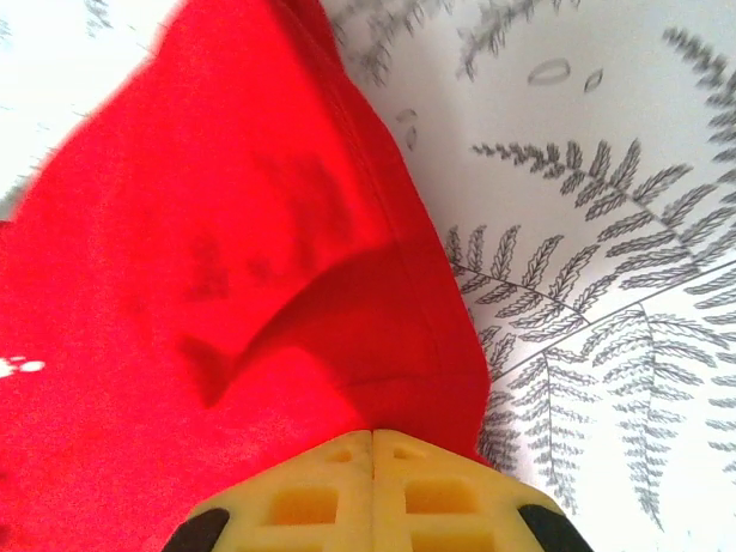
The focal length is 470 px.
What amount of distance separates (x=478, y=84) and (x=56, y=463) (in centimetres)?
22.5

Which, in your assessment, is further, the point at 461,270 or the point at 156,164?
the point at 156,164

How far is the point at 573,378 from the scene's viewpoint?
113mm

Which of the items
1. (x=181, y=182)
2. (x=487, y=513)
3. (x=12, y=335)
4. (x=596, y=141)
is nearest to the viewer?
(x=487, y=513)

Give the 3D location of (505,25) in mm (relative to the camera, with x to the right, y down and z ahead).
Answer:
(31, -56, 103)

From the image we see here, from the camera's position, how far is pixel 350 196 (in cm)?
12.1

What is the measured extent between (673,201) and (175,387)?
6.07 inches

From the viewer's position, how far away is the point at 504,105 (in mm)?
107

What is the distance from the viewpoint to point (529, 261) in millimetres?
112

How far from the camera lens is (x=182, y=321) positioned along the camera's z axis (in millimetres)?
152

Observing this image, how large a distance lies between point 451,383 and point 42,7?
7.12 inches

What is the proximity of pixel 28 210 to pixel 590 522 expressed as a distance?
20.9cm

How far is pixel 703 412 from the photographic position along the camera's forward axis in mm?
104

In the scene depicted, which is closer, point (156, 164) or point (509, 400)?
point (509, 400)

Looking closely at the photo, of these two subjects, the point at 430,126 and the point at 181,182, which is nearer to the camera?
the point at 430,126

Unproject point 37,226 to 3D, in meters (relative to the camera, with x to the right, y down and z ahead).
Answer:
(-0.123, -0.018, 0.171)

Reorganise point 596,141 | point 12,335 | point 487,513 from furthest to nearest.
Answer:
1. point 12,335
2. point 596,141
3. point 487,513

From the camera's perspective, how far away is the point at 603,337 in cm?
10.9

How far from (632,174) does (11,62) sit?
20.7 centimetres

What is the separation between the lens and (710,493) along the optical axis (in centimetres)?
10.7

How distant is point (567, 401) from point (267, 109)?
107 millimetres

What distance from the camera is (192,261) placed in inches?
5.71

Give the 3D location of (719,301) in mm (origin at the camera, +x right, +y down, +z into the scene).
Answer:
(75, 5, 98)
